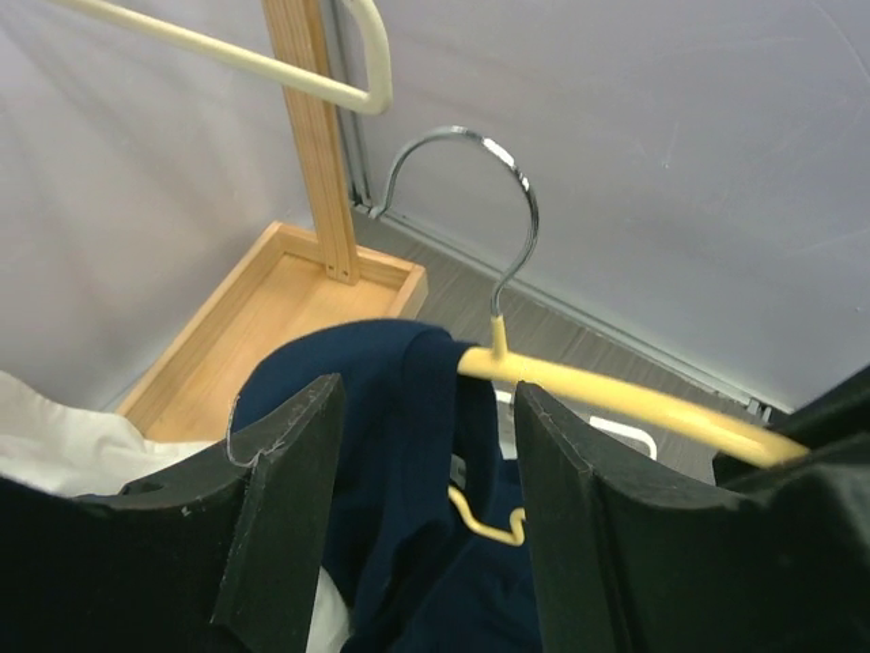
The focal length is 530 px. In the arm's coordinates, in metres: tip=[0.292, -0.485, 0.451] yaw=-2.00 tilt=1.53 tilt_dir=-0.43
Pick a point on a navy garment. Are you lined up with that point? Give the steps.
Navy garment: at (415, 577)
Going straight down, the gripper lands at: (442, 523)
Gap right in the image ≈ -0.016 m
Gap up in the image ≈ -0.014 m
Image right, in the arm's axes = (cos(yaw), sin(yaw)) = (cos(-2.00), sin(-2.00)) = (-0.416, -0.909)
Image up, in the arm's axes = (-sin(yaw), cos(yaw)) = (0.909, -0.416)
Move = gap right * image right + gap up * image up = -0.016 * (-0.416, -0.909) + (-0.014) * (0.909, -0.416) = (-0.006, 0.020) m
Target = tip + move = (0.292, -0.485) + (-0.006, 0.020) = (0.286, -0.465) m
Length of the move = sqrt((-0.006)^2 + 0.020^2) = 0.021 m
Lined up (within 0.02 m)? 0.021 >= 0.02, so no
